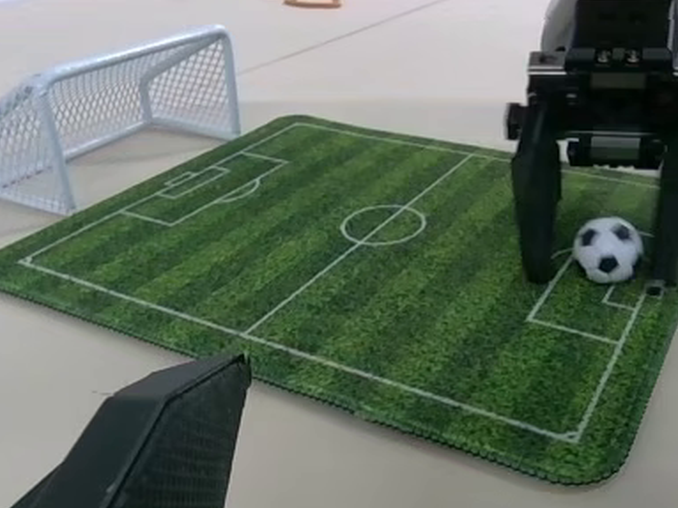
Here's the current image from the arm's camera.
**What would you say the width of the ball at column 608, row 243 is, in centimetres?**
around 2.4 centimetres

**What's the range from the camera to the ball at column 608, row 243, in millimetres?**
around 234 millimetres

